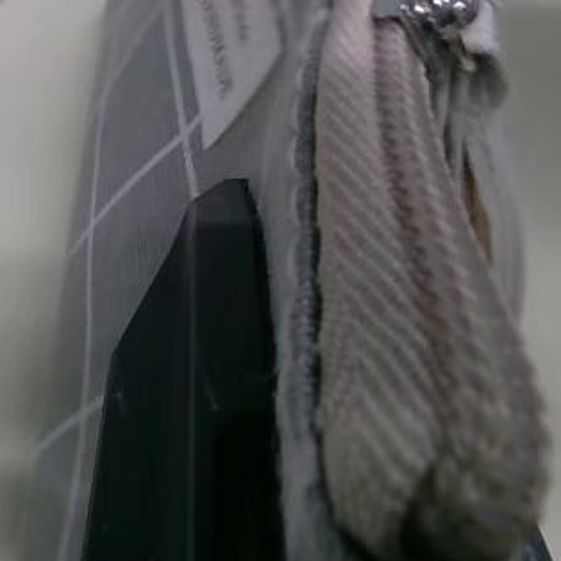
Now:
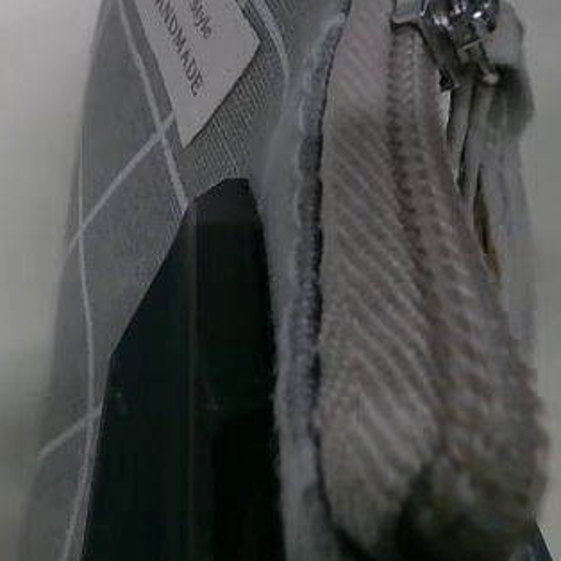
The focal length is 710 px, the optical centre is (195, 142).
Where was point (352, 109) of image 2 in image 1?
moved
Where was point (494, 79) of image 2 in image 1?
on the gripper
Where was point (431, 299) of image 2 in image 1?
on the gripper
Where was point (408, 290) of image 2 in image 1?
on the gripper
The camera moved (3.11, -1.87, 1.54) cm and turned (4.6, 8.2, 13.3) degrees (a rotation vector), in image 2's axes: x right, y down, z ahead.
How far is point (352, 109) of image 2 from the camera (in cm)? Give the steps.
In image 1: it moved, so can't triangulate
Estimated depth ≈ 6.8 cm
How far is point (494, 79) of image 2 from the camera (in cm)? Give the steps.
In image 1: it moves with the camera, so can't triangulate
Estimated depth ≈ 7.5 cm
